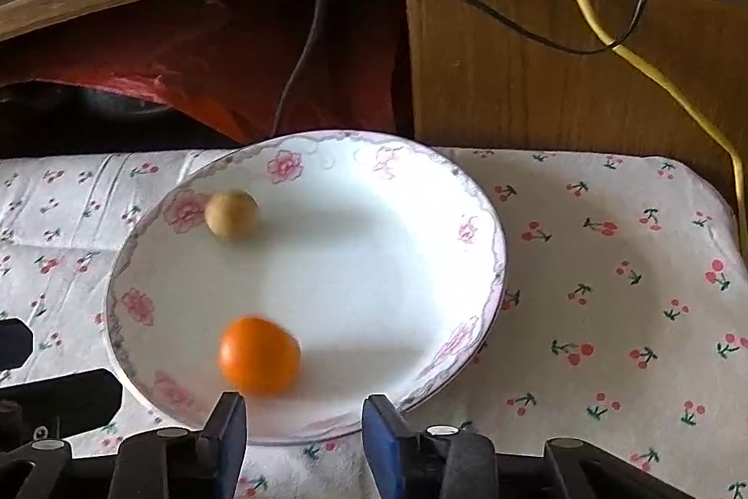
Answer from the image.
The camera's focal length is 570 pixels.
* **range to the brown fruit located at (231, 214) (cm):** 27.9
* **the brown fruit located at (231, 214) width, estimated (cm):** 2.8
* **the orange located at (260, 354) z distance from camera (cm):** 21.4
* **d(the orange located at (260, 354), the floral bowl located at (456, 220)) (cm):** 10.3
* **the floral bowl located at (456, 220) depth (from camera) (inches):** 9.6
